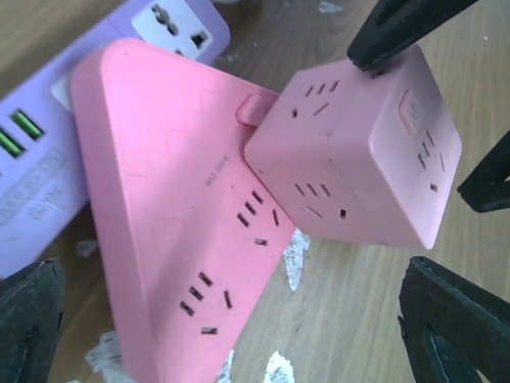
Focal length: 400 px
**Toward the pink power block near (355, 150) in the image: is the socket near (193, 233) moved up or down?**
up

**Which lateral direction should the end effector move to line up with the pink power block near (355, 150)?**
right

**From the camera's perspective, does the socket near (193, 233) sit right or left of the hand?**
left

